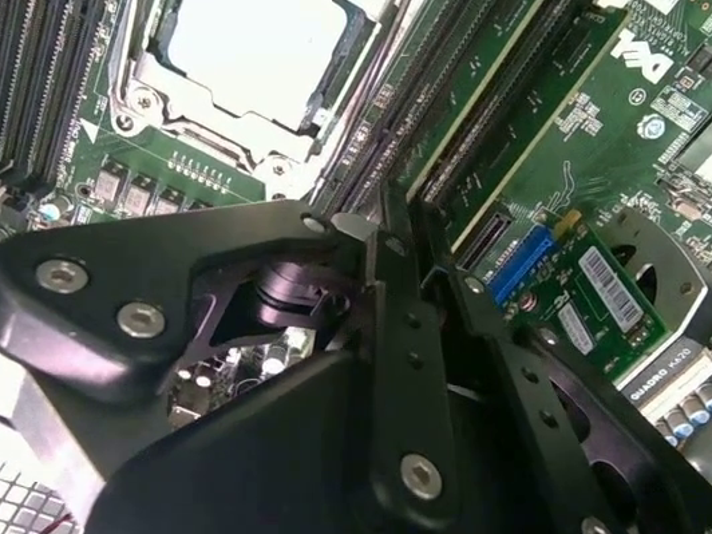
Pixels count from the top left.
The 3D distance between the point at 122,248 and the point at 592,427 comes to 9.4 cm.
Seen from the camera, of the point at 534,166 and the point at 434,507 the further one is the point at 534,166.
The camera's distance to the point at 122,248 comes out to 8.3 cm.
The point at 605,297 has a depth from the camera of 14.4 cm.
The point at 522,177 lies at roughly 17.7 cm from the camera.
